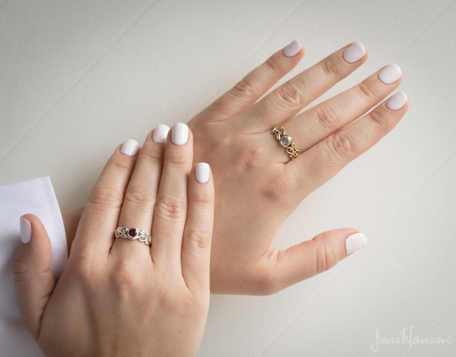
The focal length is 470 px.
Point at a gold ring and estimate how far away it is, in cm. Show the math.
Location: (286, 142)
Edges: (275, 126), (297, 157)
Apparent size = √((297 − 275)² + (157 − 126)²) = 38 px
Real size ≈ 1.9 cm
Distance = focal length × real size / apparent size = 470 × 1.9 / 38 = 23.5 cm
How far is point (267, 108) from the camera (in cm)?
24.7
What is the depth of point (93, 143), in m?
0.269
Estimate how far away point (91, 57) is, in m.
0.274
